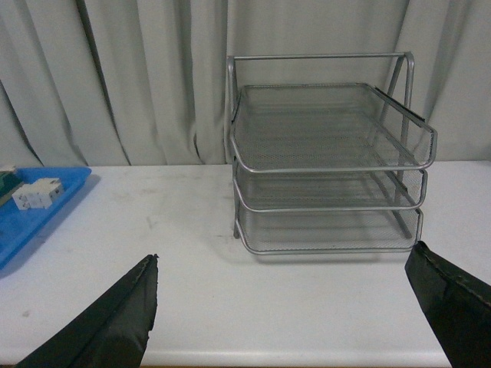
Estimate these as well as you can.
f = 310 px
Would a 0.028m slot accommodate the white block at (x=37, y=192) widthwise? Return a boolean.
false
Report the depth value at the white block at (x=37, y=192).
0.553m
